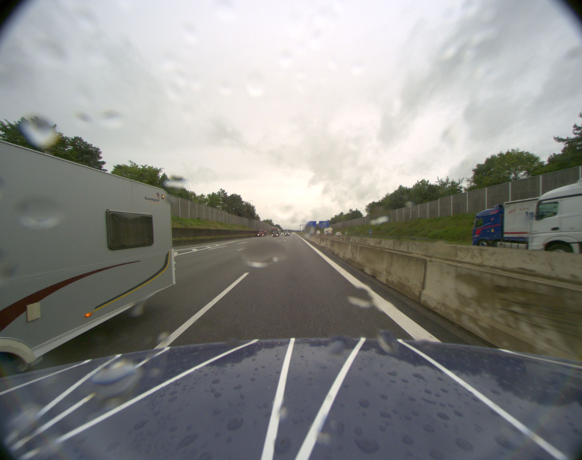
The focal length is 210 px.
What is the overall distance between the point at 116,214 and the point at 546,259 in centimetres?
973

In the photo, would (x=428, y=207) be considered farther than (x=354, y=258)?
Yes

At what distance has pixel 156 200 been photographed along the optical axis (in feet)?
13.4

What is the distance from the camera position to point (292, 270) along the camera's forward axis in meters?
9.10

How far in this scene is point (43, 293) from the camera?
2.23 m

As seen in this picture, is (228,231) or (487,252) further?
(228,231)

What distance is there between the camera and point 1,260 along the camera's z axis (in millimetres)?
1943

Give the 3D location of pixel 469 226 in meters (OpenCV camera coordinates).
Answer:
(29.97, -0.55, 34.63)

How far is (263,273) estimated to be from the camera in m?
8.57

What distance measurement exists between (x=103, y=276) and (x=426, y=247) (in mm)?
12141

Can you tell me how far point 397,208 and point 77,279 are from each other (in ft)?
252

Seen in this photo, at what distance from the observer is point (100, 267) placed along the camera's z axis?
2883mm

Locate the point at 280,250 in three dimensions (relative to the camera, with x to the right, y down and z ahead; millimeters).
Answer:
(-943, 1869, 19026)

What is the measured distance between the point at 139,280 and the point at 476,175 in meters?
55.3

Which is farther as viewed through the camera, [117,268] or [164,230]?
[164,230]

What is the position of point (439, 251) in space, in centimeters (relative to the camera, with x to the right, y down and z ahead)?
(683, 101, 952)

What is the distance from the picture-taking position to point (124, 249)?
3432 millimetres

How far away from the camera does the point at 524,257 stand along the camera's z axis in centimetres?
594

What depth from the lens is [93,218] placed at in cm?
284

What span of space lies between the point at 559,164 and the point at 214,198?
76.6m

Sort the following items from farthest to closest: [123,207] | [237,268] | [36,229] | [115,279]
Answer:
[237,268], [123,207], [115,279], [36,229]

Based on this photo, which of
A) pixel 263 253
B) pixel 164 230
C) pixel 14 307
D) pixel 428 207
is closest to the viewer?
pixel 14 307

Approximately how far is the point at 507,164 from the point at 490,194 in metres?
4.97
